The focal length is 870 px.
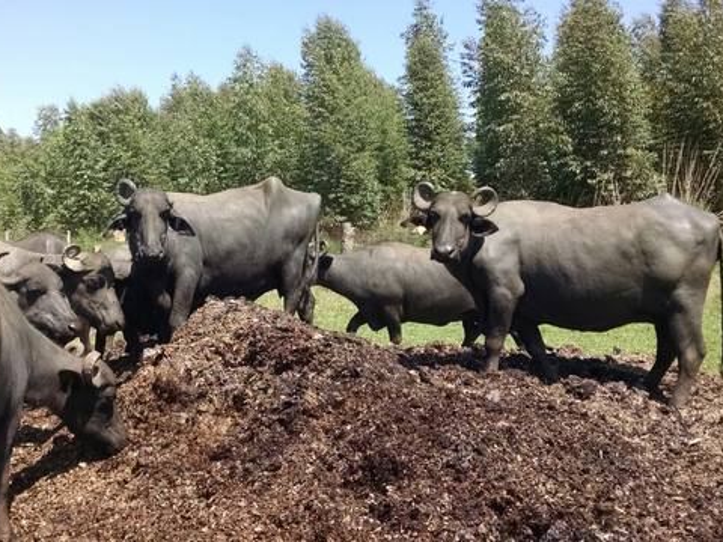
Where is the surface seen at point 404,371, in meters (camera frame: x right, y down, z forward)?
(0.38, 0.90, 7.88)

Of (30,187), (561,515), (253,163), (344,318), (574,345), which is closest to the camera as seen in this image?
(561,515)

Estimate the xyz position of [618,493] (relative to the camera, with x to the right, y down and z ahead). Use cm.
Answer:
(174, 151, 604)

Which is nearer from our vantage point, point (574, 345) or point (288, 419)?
point (288, 419)

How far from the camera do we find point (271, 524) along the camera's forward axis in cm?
570

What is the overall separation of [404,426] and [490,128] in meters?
31.3

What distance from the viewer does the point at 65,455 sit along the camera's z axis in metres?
7.16

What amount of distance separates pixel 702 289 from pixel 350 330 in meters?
6.45

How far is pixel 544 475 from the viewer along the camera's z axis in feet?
20.2

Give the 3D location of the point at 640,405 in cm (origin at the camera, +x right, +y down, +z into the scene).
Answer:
(278, 134, 885)

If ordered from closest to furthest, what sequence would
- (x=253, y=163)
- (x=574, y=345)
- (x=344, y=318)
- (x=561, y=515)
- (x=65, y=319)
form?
(x=561, y=515)
(x=65, y=319)
(x=574, y=345)
(x=344, y=318)
(x=253, y=163)

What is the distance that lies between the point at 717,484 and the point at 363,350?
3.12 m

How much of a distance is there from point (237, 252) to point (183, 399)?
3890 mm

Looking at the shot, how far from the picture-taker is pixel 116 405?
281 inches

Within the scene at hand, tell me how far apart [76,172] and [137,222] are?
37.6m

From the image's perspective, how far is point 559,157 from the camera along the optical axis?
32.2 metres

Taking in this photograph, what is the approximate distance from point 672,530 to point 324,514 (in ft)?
7.30

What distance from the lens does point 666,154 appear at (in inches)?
1293

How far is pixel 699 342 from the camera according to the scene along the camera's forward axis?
30.7ft

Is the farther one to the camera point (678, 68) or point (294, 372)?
point (678, 68)

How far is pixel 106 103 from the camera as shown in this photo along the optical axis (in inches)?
2294

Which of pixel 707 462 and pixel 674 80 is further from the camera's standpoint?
pixel 674 80

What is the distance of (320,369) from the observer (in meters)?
7.39
